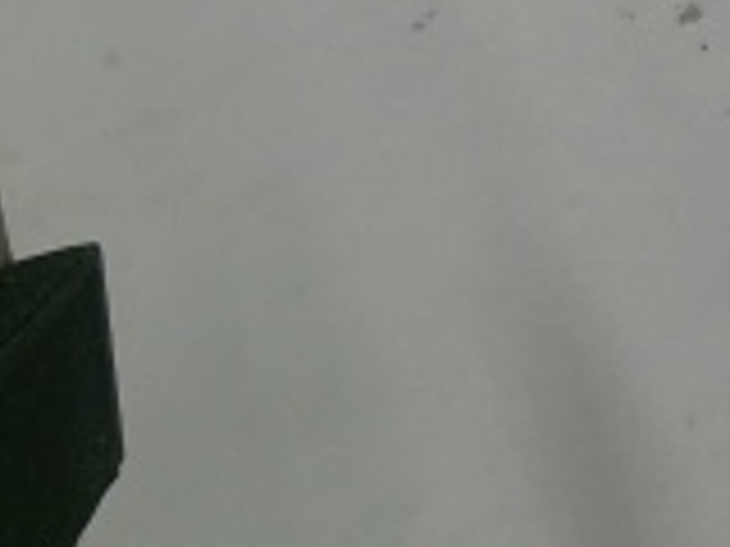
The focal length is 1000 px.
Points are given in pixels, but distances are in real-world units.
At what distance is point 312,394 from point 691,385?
0.09 meters

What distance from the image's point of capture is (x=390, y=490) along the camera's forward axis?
22.5cm

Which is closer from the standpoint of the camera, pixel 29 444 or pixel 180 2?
pixel 29 444

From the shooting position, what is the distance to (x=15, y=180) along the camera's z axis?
274 mm

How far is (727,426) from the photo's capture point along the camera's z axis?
0.21 metres

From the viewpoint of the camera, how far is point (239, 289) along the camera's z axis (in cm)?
24.8

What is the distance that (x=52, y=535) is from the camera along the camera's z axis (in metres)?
0.09

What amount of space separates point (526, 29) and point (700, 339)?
9.0cm

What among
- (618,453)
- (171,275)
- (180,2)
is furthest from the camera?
(180,2)

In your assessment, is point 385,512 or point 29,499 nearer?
point 29,499

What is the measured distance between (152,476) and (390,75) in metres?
0.11

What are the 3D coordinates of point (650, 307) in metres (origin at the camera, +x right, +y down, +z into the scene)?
(0.065, 0.008, 0.221)

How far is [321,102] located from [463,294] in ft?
0.21

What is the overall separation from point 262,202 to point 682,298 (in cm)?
10.6

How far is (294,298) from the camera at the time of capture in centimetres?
24.4

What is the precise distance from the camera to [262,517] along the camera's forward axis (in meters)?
0.23

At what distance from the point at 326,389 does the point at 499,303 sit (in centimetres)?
4.5

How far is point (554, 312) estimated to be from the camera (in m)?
0.23

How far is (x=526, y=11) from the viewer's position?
250 millimetres

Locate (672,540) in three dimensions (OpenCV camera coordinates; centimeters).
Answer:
(6.5, 5.6, 20.6)

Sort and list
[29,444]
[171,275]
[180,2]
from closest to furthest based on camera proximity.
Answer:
[29,444] → [171,275] → [180,2]

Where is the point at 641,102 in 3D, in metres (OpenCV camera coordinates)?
(0.068, -0.042, 0.235)
